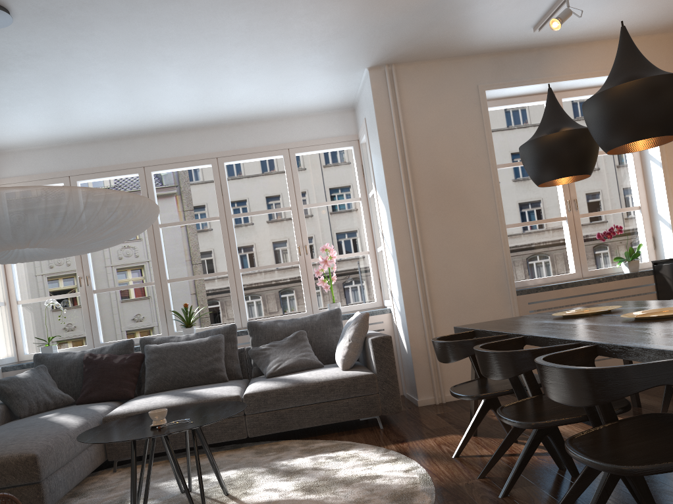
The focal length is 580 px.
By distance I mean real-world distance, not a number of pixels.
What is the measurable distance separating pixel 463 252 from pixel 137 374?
9.28 feet

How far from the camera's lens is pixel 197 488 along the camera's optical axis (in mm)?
3215

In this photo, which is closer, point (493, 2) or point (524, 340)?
point (524, 340)

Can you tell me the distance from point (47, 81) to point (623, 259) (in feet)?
15.7

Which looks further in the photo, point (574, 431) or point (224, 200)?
point (224, 200)

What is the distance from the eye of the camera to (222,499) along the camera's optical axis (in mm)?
2952

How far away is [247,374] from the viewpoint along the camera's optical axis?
4.94 m

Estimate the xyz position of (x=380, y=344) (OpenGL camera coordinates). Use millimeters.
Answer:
(311, -657, -4096)

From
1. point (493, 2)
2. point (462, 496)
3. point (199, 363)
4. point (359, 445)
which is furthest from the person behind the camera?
point (199, 363)

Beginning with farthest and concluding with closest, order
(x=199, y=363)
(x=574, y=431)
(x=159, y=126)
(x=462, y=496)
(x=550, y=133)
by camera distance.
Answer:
(x=159, y=126) > (x=199, y=363) > (x=574, y=431) > (x=550, y=133) > (x=462, y=496)

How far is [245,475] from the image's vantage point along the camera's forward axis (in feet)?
11.0

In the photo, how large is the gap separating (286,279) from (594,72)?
181ft

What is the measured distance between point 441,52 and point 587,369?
3772mm

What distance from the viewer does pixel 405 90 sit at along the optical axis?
489 cm

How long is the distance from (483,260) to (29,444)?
11.4 ft

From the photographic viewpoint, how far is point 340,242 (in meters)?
59.1

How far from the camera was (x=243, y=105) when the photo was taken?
5.28 metres

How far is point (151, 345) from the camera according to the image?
4.76m

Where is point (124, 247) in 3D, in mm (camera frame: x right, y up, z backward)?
(-21923, 415, -60327)

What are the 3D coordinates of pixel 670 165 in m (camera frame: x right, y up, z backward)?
(2.84, 0.73, -5.02)

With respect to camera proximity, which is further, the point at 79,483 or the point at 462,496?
the point at 79,483

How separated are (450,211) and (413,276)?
2.03 ft

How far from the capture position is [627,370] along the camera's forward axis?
149 centimetres
